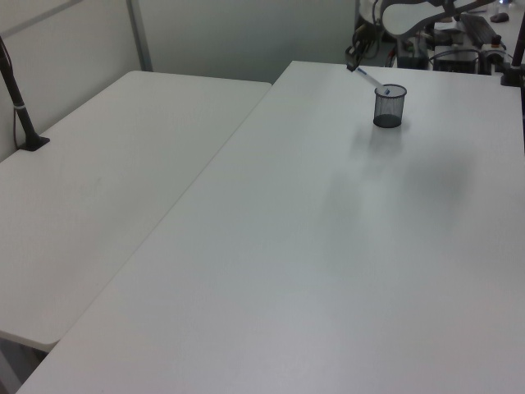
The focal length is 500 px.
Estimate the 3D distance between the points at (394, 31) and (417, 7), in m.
0.069
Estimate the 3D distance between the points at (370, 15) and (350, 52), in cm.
11.2
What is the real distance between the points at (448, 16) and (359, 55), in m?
0.333
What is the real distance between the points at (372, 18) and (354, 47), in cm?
9.6
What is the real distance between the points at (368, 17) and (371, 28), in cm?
3.3
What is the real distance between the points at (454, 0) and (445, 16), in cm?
3.7
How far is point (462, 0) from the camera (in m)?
0.973
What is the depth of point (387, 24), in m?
1.079
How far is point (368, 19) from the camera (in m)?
1.205
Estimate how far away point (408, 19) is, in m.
1.046
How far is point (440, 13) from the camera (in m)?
1.010
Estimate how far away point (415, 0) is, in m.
1.025
